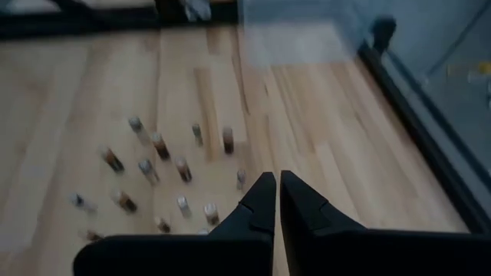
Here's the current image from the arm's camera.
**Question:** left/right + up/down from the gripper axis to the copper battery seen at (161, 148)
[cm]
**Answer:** left 12.0 centimeters and down 6.5 centimeters

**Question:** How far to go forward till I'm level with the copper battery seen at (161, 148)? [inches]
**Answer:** 7.7 inches

